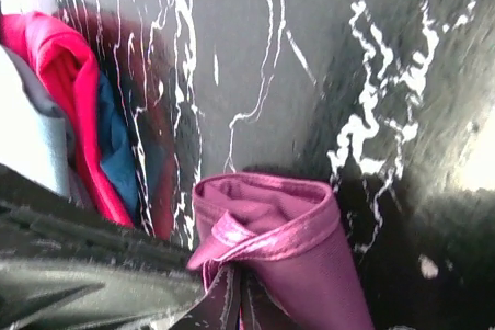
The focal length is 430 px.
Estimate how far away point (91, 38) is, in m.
0.287
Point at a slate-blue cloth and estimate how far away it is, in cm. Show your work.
Position in the image: (114, 141)
Edges: (104, 75), (123, 202)
Apparent span = √((123 − 104)² + (202 − 75)²) = 128 px
Actual span ≈ 8.3 cm
Distance = focal length × actual span / apparent span = 430 × 8.3 / 128 = 27.9 cm
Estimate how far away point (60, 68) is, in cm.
26.2
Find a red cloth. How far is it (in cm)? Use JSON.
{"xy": [58, 54], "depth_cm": 25.1}
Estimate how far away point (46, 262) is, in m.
0.123
